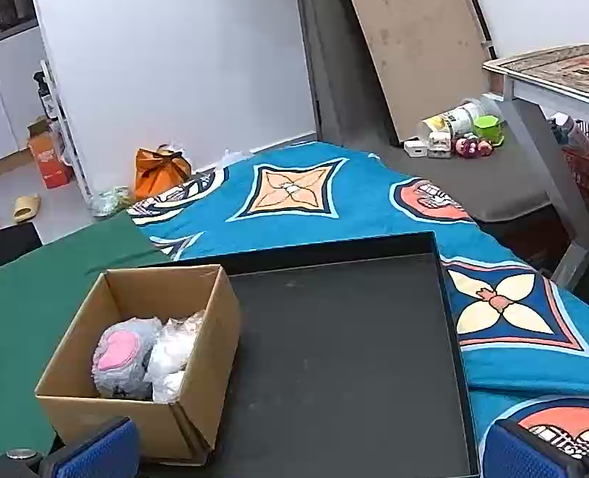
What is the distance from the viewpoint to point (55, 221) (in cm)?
200.7

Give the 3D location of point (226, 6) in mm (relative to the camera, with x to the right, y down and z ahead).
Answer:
(-241, -824, 1766)

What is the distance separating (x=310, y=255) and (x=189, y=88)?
4.409 ft

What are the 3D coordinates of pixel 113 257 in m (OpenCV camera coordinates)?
(-0.290, 0.026, 0.831)

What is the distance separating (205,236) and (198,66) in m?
1.188

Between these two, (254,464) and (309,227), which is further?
(309,227)

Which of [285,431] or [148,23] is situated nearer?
[285,431]

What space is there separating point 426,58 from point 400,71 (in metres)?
0.085

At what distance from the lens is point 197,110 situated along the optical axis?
1.885 meters

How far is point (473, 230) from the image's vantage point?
2.285 feet

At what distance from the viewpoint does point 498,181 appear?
88.0cm

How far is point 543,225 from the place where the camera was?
854 mm

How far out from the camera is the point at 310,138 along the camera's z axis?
214.1 cm

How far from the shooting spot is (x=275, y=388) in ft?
1.756

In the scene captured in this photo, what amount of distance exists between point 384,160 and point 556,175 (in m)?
0.371

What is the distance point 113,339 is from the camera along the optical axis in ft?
1.704

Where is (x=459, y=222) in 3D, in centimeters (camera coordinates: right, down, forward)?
(22.8, -2.6, 72.1)

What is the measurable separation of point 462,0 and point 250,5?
91.0cm

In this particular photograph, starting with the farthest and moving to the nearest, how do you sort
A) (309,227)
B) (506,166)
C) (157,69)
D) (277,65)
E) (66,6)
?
(277,65) > (157,69) > (66,6) > (506,166) > (309,227)

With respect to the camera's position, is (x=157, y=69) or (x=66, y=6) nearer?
(x=66, y=6)

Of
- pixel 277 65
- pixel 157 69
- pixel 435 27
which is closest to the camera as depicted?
pixel 435 27

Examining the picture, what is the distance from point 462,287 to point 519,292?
0.225 ft

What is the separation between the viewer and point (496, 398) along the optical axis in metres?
0.476
